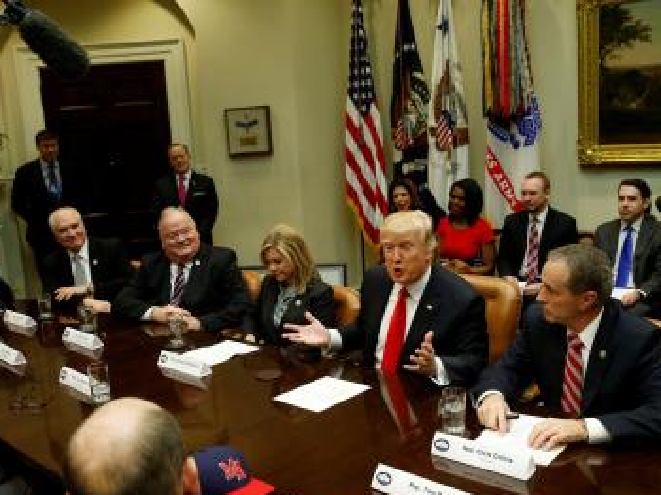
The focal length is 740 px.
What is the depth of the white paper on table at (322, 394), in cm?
242.8
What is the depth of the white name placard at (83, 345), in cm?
318.9
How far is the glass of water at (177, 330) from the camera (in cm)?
317.8
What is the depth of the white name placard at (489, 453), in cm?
182.2
